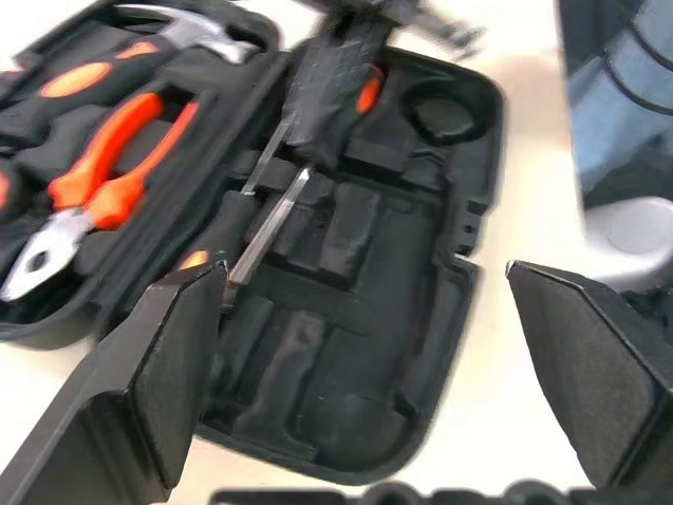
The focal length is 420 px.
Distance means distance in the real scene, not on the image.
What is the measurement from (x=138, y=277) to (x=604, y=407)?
17.2 centimetres

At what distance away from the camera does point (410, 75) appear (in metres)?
0.262

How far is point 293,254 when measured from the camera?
201 millimetres

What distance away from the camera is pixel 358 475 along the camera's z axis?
141 mm

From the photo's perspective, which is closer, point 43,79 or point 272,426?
point 272,426

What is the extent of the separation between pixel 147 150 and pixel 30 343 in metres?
0.112

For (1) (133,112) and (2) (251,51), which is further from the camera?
(2) (251,51)

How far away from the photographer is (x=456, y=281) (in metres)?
0.183

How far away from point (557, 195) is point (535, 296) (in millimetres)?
181

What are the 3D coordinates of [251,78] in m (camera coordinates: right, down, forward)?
(-0.050, -0.104, 0.248)

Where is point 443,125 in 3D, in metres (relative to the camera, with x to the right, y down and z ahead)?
(0.063, -0.076, 0.248)

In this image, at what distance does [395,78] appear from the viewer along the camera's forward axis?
0.259 m

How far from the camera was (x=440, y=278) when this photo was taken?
0.187m

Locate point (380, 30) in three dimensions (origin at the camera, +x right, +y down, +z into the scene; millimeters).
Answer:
(23, -118, 220)

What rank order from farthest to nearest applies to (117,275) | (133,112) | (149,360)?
(133,112)
(117,275)
(149,360)

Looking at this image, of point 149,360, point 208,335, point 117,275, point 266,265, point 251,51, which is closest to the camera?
point 149,360

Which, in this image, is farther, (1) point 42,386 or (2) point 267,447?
(1) point 42,386

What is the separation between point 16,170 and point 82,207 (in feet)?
0.150

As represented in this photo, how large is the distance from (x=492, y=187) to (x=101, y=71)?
23.3 centimetres

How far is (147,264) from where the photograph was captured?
0.183 metres

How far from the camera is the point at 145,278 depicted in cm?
18.1

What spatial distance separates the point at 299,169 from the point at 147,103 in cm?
10.2

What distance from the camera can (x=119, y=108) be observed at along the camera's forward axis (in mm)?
233
